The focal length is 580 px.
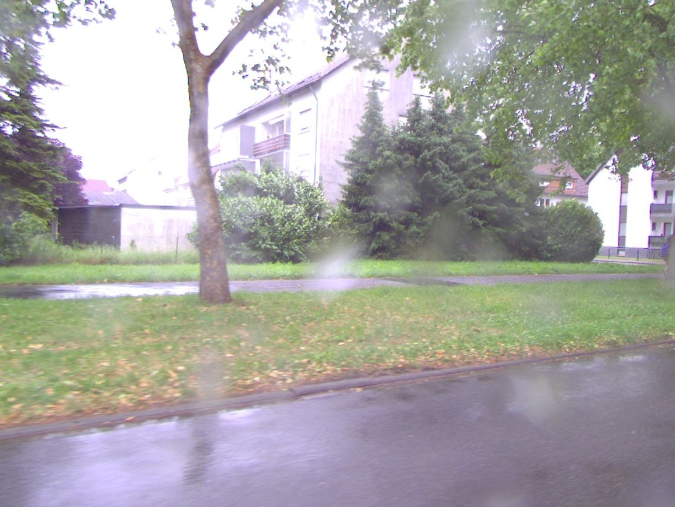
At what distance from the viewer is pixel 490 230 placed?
3495 cm

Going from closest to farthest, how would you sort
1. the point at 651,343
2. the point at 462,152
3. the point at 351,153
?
the point at 651,343 < the point at 351,153 < the point at 462,152

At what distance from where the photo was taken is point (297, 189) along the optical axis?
28.1m

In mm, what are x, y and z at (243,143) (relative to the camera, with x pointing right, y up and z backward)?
(-7309, 8179, -44432)

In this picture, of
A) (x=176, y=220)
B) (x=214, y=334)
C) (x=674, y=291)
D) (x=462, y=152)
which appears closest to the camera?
(x=214, y=334)

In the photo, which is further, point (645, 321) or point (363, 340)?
point (645, 321)

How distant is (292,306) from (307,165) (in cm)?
2768

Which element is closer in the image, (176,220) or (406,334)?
(406,334)

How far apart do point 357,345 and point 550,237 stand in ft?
109

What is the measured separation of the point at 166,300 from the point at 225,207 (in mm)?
16504

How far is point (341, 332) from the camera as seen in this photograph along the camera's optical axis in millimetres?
7779

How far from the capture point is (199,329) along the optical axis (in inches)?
304

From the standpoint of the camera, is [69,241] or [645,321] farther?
[69,241]

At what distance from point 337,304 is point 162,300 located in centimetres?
301

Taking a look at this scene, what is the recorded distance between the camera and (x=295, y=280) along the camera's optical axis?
14.2 meters

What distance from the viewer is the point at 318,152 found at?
117 feet

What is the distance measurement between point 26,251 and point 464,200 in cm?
2287

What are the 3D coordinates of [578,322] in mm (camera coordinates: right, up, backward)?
(3821, -1050, -9507)

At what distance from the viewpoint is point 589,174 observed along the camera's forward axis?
6072cm

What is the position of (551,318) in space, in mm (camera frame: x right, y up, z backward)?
(3560, -1044, -9923)

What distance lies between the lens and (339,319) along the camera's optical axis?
8.94 m

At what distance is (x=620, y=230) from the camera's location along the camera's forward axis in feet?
190

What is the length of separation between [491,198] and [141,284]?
27.2 m
